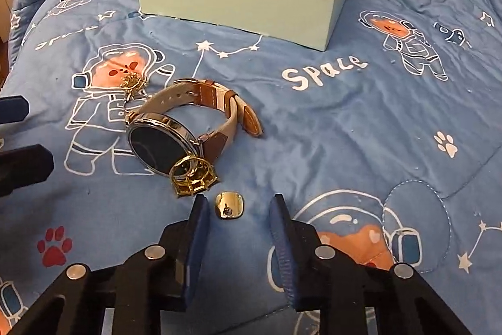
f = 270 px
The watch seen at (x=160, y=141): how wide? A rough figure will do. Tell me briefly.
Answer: 6 cm, roughly.
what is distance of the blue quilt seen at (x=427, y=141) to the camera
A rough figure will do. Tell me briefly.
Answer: Somewhere near 14 cm.
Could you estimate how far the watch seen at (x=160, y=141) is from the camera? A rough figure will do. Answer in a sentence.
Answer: It's roughly 12 cm from the lens.
